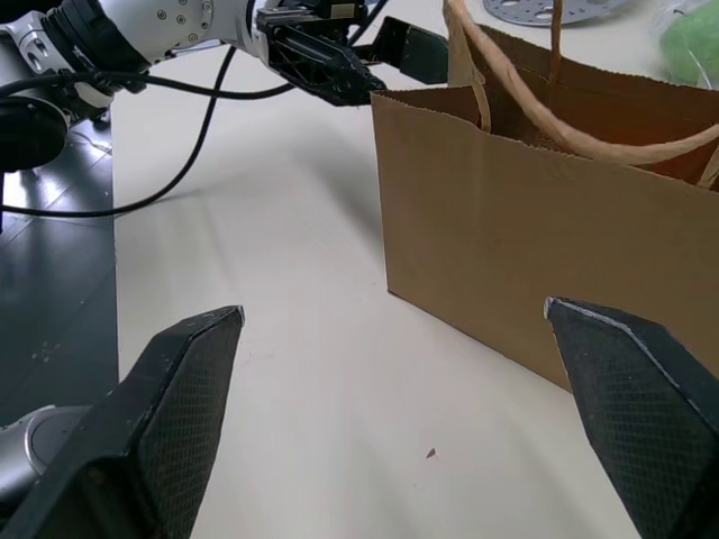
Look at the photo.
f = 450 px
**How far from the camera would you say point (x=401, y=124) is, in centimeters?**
I'd say 20.0 centimeters.

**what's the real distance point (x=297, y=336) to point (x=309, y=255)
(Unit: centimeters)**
Roughly 7.0 centimeters in a straight line.

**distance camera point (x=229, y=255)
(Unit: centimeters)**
About 34.3 centimeters from the camera.

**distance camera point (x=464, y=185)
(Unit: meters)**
Point (x=464, y=185) sits about 0.197 meters away.

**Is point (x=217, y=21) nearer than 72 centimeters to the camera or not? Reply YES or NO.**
YES

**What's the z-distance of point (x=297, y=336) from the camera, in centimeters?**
That's 29.1 centimeters.

